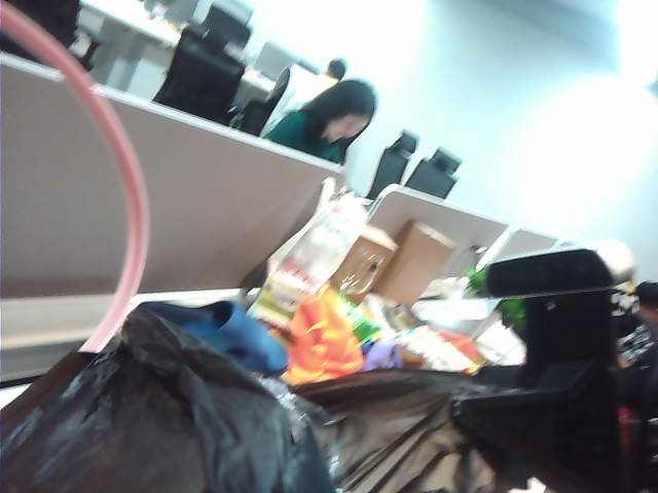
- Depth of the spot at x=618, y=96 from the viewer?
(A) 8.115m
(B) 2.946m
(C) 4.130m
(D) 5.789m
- (C)
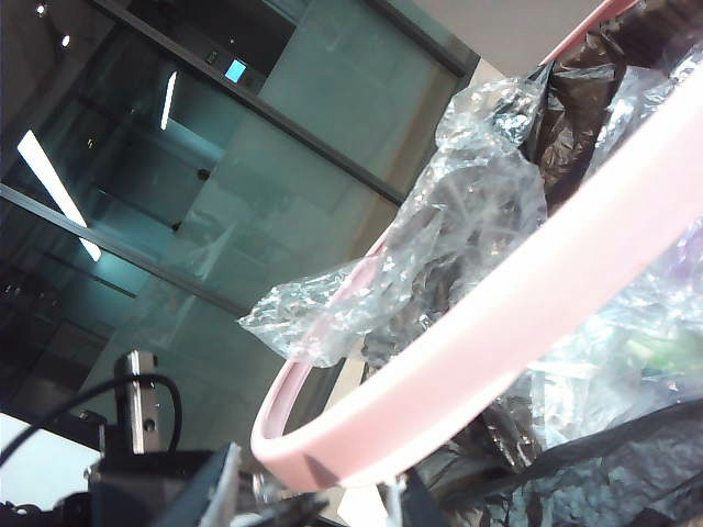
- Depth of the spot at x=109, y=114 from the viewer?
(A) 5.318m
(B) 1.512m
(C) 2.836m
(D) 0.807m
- (C)
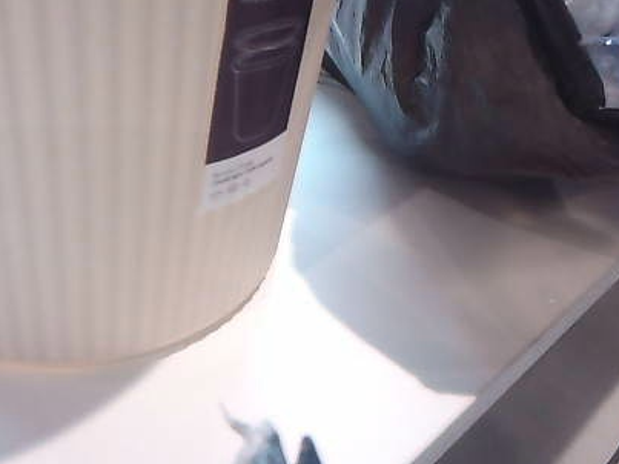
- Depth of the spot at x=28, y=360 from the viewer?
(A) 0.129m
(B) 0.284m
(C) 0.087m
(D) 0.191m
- (B)
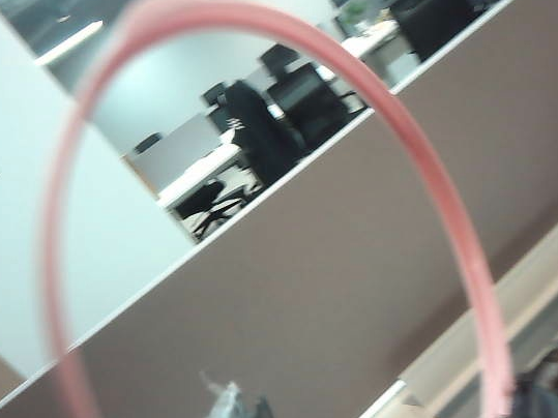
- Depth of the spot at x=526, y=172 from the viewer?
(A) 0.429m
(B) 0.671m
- (B)
